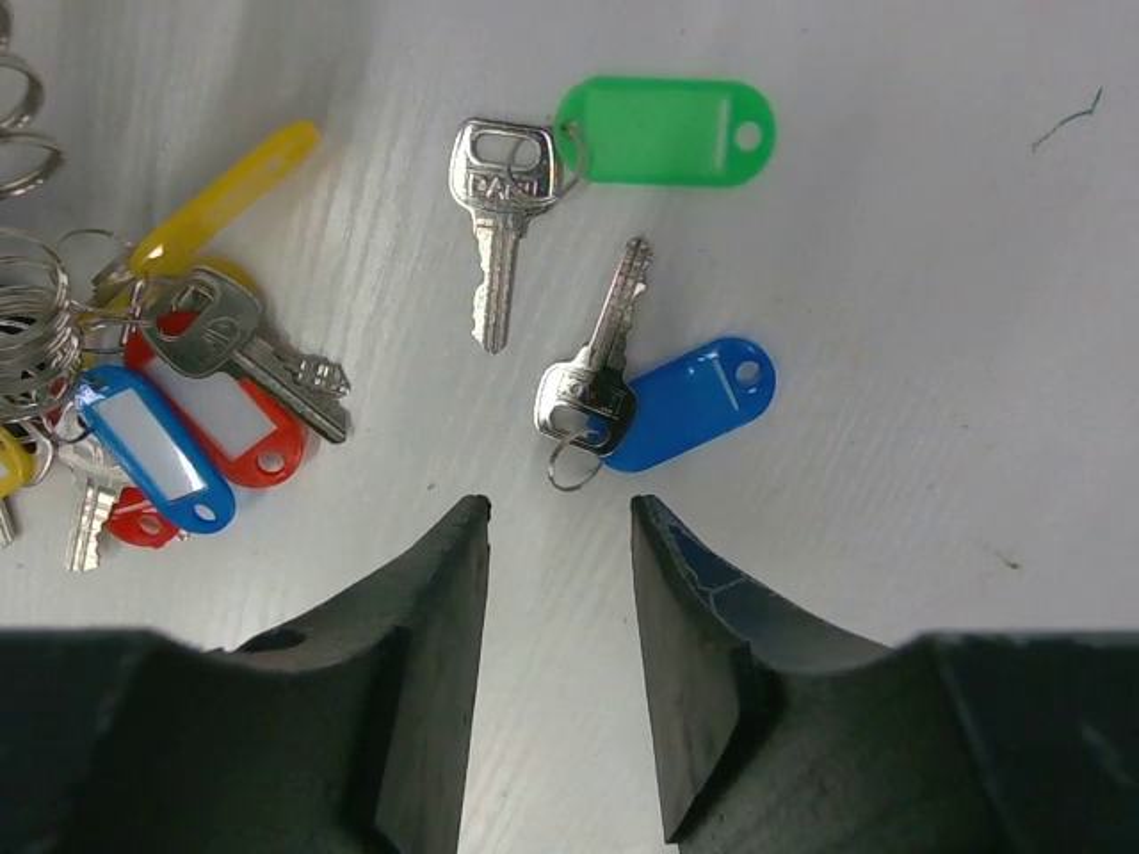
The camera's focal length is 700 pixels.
Prompt: Which way along the image's horizontal axis does the green tag near column 646, row 128 need to go to meet the blue-tagged key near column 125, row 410? Reply with left or right.
Response: left

Prompt: I need the yellow tag near column 171, row 244 at the blue tag near column 714, row 390. Do I move it left or right in the picture?
Response: right

Prompt: Starting from the blue tag near column 714, row 390, which way in the image do you go to reach the green tag near column 646, row 128: up or down?
Response: up

Prompt: Is the green tag near column 646, row 128 less than 0.04 m wide?
Response: yes

